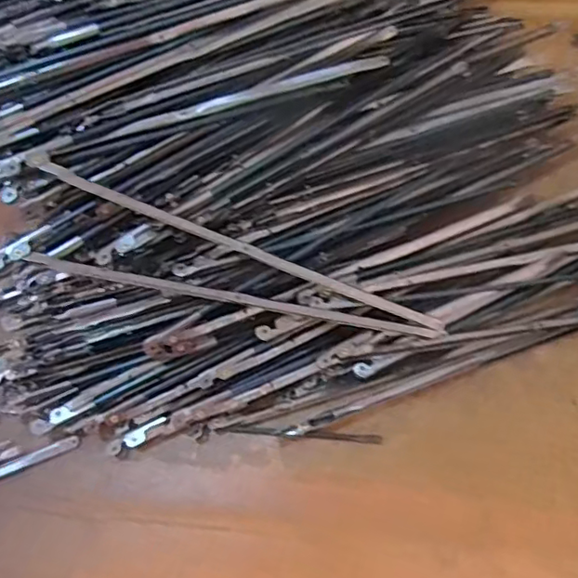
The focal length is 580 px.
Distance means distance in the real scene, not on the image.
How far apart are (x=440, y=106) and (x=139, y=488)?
0.22 m

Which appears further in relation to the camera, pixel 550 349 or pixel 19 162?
pixel 550 349

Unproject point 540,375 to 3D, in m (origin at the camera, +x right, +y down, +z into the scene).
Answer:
(0.113, 0.039, 0.262)

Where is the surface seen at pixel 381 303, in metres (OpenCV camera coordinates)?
(0.040, 0.006, 0.255)

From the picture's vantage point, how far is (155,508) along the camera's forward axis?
0.25 meters

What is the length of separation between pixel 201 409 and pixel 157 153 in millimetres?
110

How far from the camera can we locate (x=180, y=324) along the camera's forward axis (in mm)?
247

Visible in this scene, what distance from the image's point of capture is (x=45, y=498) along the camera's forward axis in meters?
0.26

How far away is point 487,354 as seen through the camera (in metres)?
0.26

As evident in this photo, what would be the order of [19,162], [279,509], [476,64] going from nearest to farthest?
1. [19,162]
2. [279,509]
3. [476,64]

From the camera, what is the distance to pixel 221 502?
0.25m

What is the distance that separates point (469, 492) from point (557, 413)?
0.172 feet

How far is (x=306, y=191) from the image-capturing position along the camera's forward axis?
0.854 ft

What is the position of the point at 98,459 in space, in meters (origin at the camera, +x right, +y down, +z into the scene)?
(-0.084, 0.075, 0.257)

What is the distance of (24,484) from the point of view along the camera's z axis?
25.7 cm

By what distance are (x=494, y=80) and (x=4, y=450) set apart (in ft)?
0.94

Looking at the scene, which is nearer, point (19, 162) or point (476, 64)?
point (19, 162)

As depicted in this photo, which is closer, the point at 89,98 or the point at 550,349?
the point at 89,98

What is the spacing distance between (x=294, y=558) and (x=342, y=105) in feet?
0.65

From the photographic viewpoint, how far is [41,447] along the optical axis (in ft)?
0.85

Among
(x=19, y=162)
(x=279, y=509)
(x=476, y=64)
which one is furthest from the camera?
(x=476, y=64)

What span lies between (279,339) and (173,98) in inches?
4.46

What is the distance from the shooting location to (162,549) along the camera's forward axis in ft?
0.81
